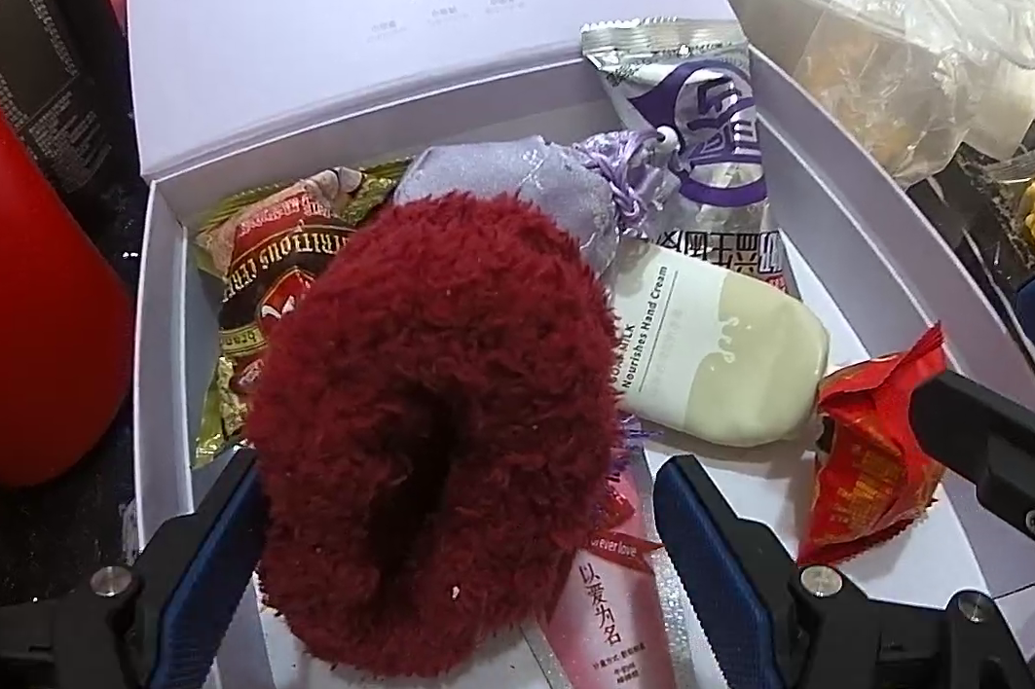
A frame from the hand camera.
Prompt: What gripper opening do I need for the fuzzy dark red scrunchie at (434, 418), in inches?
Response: About 2.5 inches across.

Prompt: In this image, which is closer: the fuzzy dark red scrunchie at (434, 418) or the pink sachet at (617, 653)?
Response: Looks like the fuzzy dark red scrunchie.

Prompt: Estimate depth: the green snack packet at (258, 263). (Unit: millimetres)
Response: Roughly 146 millimetres from the viewpoint.

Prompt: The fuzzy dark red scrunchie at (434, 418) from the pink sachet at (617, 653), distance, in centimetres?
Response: Approximately 8.7 centimetres.

